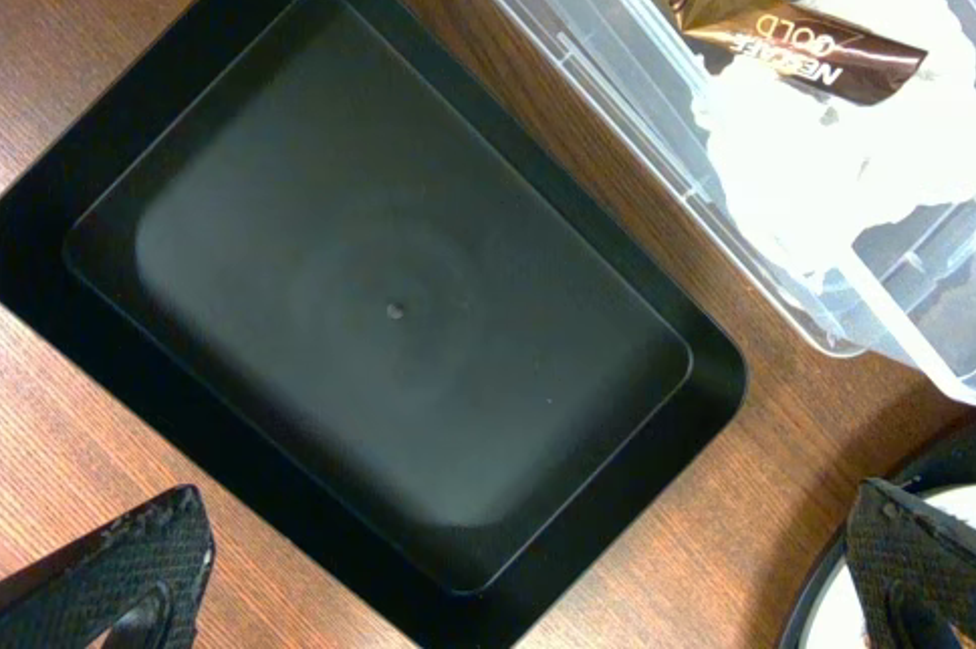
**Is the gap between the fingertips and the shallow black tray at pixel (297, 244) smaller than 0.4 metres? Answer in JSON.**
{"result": true}

